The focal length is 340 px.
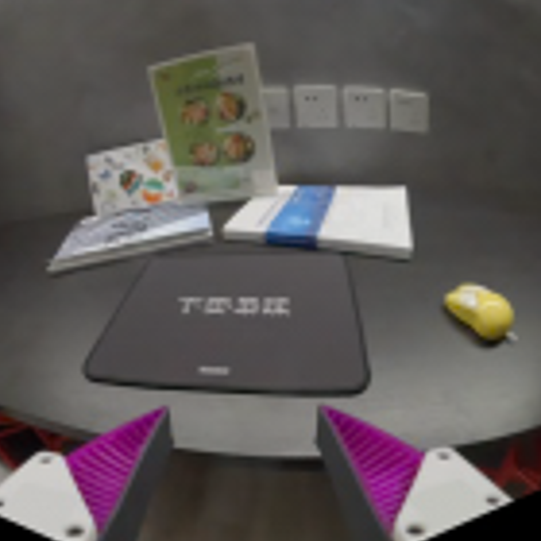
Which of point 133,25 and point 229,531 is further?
point 229,531

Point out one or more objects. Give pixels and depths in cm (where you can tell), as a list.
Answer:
- black mouse mat (229, 330): 36.3 cm
- dark table (21, 314): 40.5 cm
- small yellow mouse (481, 311): 32.4 cm
- picture book (133, 233)
- blue-and-white book (326, 218): 55.5 cm
- green leaflet (206, 106): 58.9 cm

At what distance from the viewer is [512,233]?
0.548 metres

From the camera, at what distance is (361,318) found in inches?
14.71

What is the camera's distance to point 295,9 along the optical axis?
0.534 m

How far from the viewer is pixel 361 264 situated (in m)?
0.472

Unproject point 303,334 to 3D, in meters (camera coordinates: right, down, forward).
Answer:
(0.035, 0.067, 0.352)

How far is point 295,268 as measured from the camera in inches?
18.22

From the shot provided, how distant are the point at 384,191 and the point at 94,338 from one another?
1.846 ft

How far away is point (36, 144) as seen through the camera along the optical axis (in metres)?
0.696

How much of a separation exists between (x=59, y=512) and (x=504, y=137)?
929 millimetres

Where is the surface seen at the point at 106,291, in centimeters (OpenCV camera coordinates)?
(-23.7, 3.0, 44.9)

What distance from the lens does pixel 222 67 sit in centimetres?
54.4

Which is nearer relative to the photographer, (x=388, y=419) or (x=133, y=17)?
(x=388, y=419)

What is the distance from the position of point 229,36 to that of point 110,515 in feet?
2.464

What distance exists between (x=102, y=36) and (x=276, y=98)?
17.24 inches

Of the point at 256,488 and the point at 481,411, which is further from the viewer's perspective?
the point at 256,488

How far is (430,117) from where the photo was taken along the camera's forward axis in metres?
0.629
